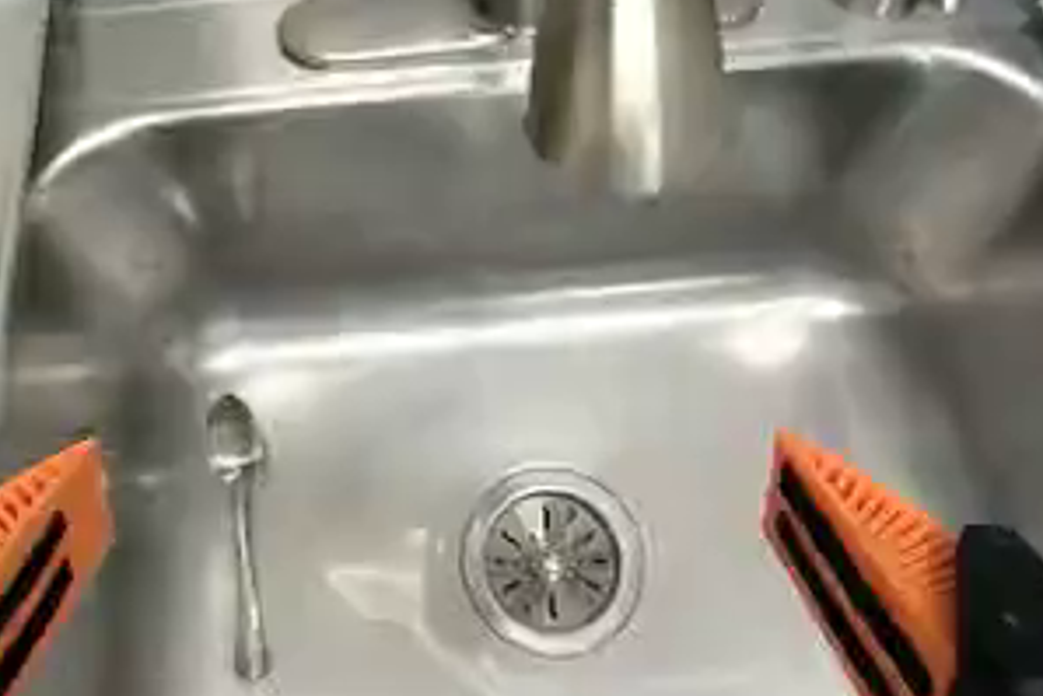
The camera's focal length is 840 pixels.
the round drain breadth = 11.1 cm
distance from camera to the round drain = 53.1 cm
